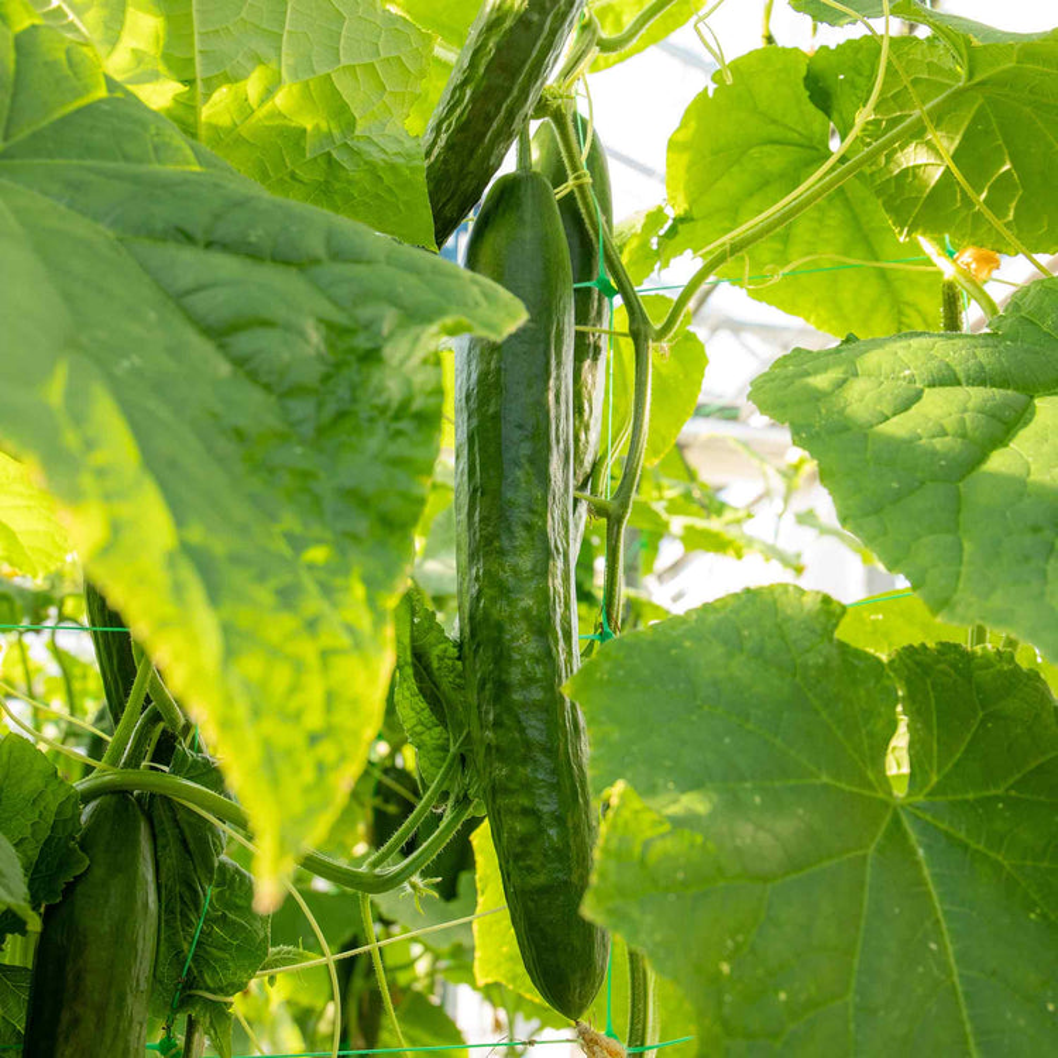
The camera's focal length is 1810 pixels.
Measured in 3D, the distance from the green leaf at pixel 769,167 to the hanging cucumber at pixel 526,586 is 35 centimeters.
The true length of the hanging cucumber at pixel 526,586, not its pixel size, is 29 centimeters.
